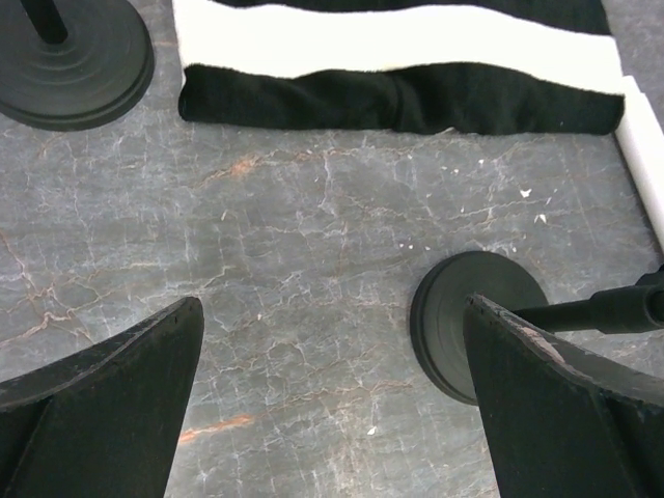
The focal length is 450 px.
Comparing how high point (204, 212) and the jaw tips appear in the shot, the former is higher.
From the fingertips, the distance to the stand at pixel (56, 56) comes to 25.6 centimetres.
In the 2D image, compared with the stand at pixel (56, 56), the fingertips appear lower.
